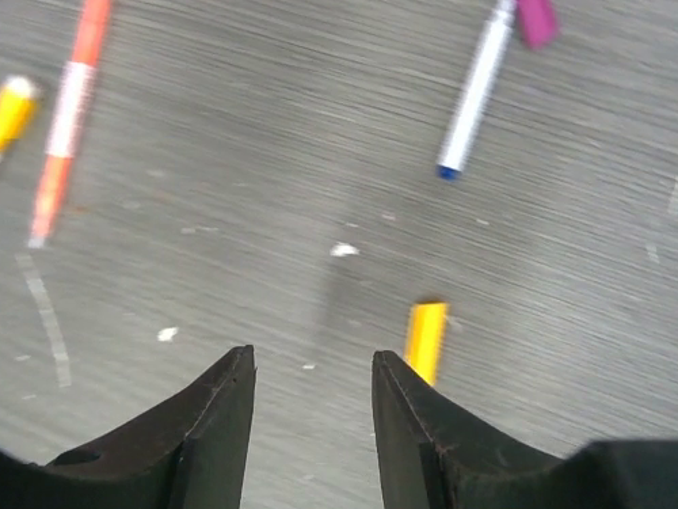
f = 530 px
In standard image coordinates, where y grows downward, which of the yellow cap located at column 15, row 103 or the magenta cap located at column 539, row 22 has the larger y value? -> the yellow cap
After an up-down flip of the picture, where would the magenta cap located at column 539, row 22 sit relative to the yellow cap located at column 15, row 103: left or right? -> right
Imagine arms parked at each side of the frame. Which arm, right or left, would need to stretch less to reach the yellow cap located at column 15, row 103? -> left
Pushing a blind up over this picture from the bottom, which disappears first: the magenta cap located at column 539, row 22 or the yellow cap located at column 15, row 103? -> the yellow cap
